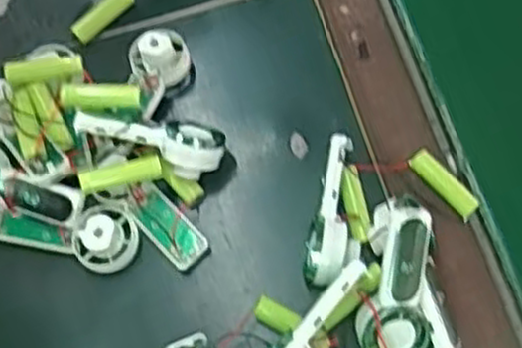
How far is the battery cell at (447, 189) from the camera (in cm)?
49.5
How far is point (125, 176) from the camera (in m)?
0.463
